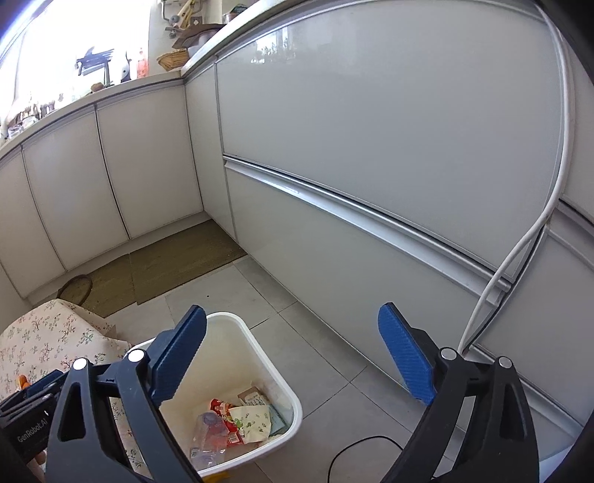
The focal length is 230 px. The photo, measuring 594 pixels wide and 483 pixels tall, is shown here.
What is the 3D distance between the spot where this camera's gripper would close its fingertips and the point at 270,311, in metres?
0.58

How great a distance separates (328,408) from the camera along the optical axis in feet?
1.42

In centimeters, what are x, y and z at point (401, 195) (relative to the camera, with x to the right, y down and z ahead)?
(13.5, -6.3, 25.9)

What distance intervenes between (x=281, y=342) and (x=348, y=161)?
49.7 centimetres

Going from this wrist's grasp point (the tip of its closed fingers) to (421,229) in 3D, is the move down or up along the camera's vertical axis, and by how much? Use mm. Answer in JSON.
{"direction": "up", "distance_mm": 57}

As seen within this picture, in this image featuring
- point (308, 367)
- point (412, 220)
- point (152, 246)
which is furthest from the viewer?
point (152, 246)

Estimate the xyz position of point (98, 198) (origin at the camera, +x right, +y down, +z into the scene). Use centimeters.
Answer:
(-83.9, -20.4, 70.7)

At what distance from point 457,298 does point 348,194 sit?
215 mm

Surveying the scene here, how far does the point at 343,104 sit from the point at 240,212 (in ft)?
1.65

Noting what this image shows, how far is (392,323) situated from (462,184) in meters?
0.19

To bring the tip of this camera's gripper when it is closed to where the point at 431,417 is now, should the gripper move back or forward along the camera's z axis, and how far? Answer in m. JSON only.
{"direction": "back", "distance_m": 0.089}

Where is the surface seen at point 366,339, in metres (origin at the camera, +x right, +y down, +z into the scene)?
(0.151, 0.189, 0.421)

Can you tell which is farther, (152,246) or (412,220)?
(152,246)

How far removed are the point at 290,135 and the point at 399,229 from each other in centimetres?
24.6

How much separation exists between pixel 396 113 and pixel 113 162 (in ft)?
3.32

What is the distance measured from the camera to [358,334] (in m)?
0.44

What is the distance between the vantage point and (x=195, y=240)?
100.9 centimetres

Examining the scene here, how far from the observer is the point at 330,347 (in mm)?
574

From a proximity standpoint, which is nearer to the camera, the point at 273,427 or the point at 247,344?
the point at 247,344

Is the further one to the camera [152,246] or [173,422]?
[152,246]

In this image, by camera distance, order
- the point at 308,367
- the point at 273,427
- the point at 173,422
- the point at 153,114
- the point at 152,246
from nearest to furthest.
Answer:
1. the point at 173,422
2. the point at 273,427
3. the point at 308,367
4. the point at 153,114
5. the point at 152,246

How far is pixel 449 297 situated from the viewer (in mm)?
243

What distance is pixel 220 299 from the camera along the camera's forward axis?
728 mm

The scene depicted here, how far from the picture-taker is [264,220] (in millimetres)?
579

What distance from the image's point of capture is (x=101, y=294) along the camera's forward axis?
71.1 cm

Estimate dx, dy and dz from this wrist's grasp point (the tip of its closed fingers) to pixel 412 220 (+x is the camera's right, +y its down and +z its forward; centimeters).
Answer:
(14.8, -6.9, 12.8)

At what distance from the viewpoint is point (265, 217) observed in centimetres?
56.8
